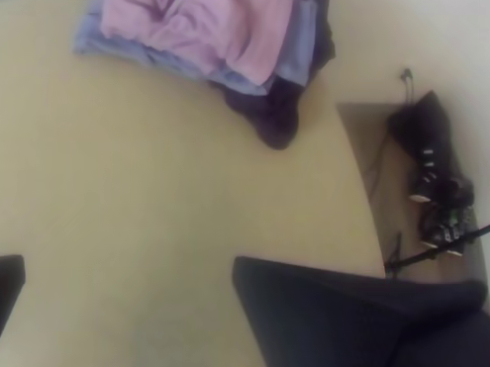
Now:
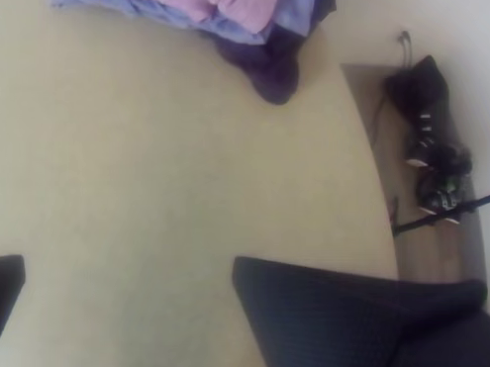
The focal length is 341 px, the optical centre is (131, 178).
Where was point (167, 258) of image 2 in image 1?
[176, 287]
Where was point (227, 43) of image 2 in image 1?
[233, 93]
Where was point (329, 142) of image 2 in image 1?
[324, 183]
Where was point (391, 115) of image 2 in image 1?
[395, 152]
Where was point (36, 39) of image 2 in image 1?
[59, 83]
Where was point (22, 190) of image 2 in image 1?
[45, 222]
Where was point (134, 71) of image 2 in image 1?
[149, 118]
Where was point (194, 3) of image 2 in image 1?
[204, 57]
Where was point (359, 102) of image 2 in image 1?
[363, 141]
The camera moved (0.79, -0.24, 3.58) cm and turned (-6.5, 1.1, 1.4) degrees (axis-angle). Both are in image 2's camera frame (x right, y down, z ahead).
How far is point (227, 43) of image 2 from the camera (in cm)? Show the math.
Match in image 1: (233, 93)
Lens distortion: too large to triangulate
Depth ≈ 31.8 cm
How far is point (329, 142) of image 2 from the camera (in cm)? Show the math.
Match in image 1: (324, 183)
Lens distortion: too large to triangulate
Depth ≈ 30.5 cm
